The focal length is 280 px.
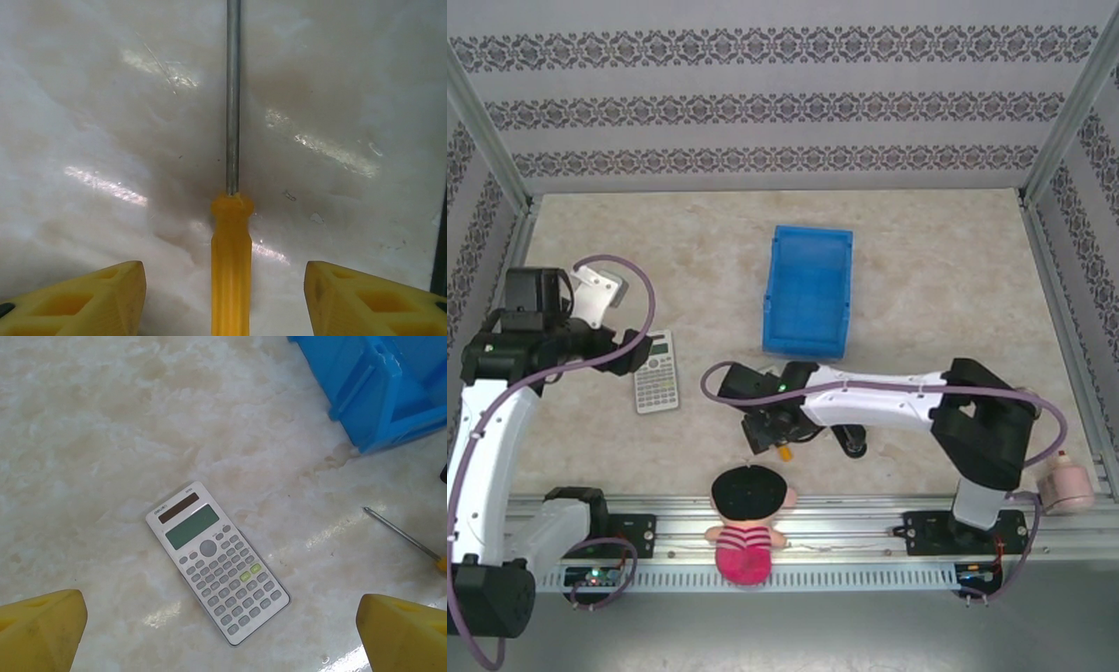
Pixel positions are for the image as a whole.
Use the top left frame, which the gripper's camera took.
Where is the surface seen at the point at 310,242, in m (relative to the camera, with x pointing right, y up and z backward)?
(0.040, -0.033, -0.126)

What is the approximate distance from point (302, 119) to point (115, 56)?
0.08m

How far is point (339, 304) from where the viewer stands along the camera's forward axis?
0.07 m

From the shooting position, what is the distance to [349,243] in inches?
4.94

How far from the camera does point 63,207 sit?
4.90 inches

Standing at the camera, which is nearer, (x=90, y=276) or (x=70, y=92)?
(x=90, y=276)

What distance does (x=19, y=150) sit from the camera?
11.9cm

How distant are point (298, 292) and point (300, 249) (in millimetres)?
23

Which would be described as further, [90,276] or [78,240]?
[78,240]

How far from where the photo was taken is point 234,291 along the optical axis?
0.12 meters

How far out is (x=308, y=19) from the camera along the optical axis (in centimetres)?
10.4

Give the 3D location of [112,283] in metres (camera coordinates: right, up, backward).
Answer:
(-0.030, -0.030, -0.074)

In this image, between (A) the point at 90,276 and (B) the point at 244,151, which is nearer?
(A) the point at 90,276

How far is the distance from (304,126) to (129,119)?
73mm

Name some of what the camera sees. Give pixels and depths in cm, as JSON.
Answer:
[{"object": "screwdriver", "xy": [233, 210], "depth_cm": 11.2}, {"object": "tabletop", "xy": [105, 105], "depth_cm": 11.3}]

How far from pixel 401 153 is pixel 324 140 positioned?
3.4 centimetres

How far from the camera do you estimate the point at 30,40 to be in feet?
0.35

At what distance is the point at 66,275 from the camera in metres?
0.13
